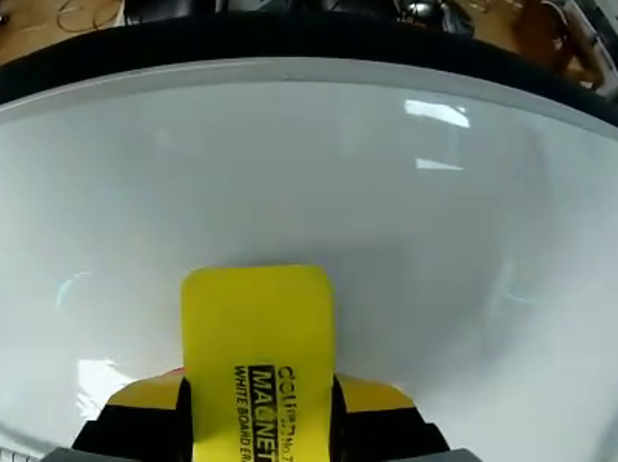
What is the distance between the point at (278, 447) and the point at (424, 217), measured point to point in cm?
11.0 centimeters
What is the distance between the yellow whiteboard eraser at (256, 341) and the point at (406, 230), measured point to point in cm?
8.2 centimeters
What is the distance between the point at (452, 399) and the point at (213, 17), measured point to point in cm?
23.5 centimeters
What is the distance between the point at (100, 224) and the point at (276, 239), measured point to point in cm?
7.9 centimeters
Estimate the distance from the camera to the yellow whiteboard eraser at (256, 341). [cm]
9.0 centimeters
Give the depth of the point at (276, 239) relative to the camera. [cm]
13.1 centimeters
